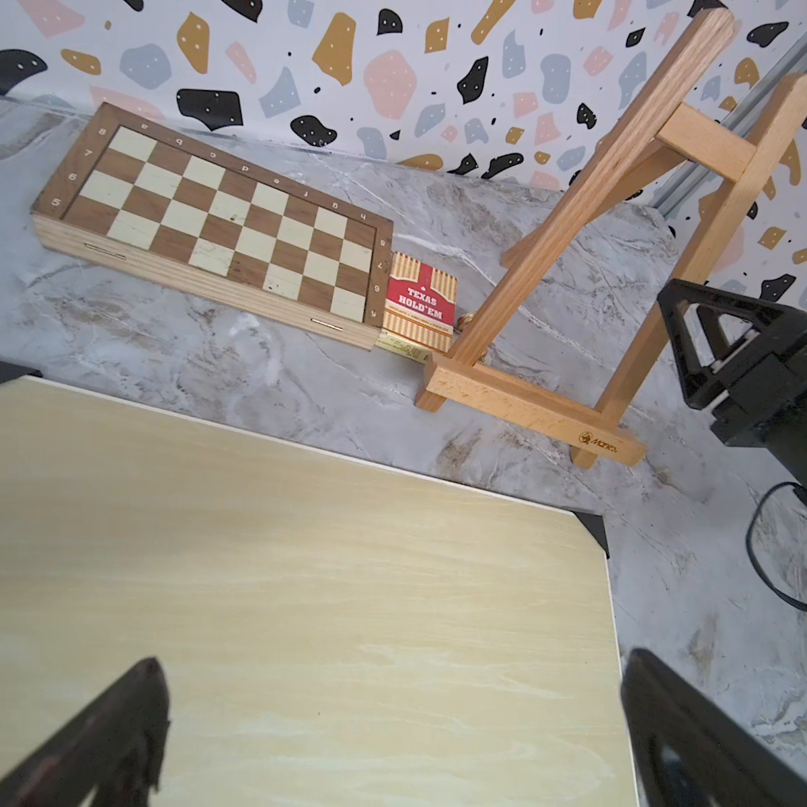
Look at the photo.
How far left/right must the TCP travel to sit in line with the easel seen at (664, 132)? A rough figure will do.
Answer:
right: 15 centimetres
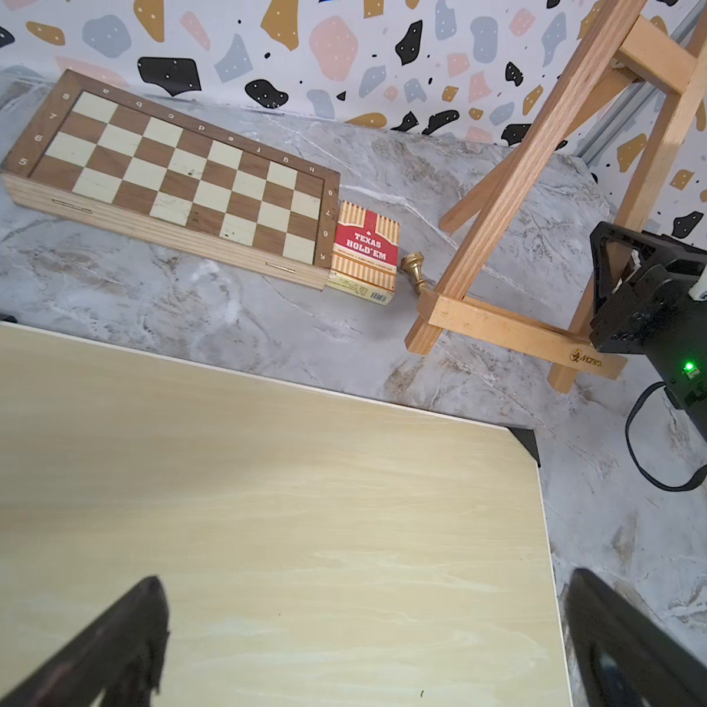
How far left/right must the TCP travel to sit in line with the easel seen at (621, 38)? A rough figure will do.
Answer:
right: 15 centimetres
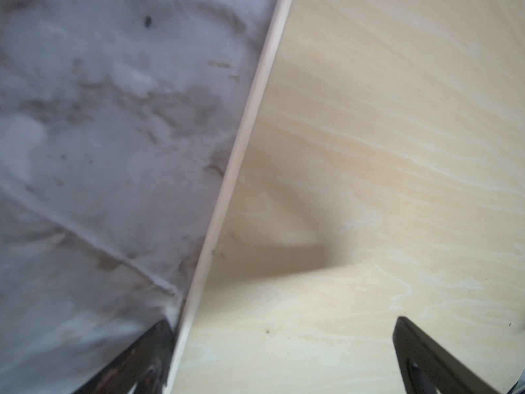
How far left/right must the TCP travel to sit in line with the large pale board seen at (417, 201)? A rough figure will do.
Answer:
right: 8 centimetres
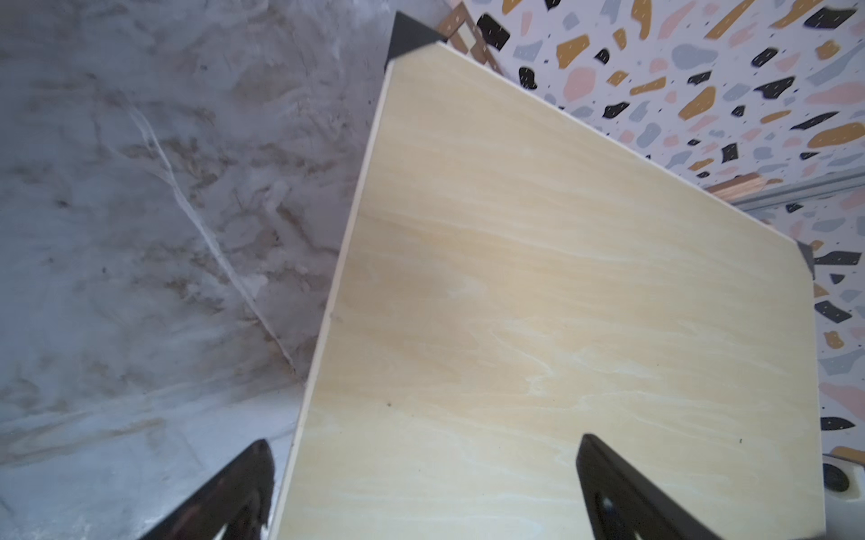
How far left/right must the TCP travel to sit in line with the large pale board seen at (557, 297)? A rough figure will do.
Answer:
right: 8 centimetres
